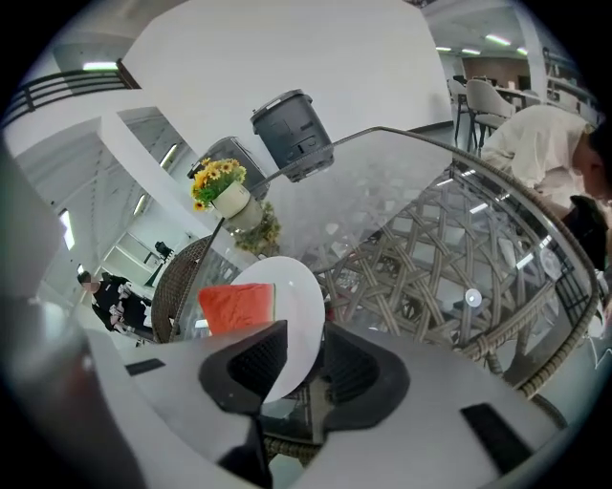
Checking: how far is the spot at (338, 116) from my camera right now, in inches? 55.8 inches
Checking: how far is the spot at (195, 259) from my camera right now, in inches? 21.5 inches
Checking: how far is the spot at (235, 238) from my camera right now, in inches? 12.0 inches
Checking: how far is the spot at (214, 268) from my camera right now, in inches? 10.6 inches
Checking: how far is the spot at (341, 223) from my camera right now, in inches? 7.2 inches
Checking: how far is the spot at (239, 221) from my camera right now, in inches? 14.1 inches
